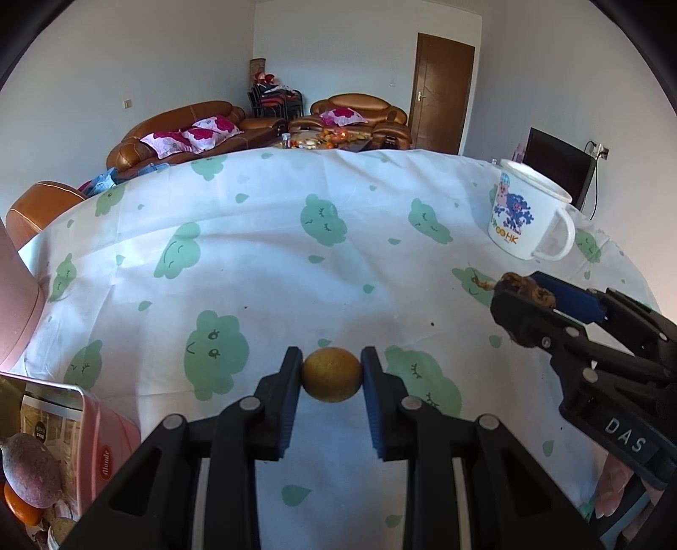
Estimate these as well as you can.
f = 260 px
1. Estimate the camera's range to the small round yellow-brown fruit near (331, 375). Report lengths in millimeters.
That's 101 millimeters.
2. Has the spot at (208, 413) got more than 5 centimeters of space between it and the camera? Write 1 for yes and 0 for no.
1
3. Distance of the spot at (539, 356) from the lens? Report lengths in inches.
Estimated at 5.9 inches.
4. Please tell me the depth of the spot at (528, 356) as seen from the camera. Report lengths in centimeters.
It's 15.0 centimeters away.
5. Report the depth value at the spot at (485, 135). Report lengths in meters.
2.516 meters from the camera.
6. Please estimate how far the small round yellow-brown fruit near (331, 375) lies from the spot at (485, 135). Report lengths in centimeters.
It comes to 377.6 centimeters.
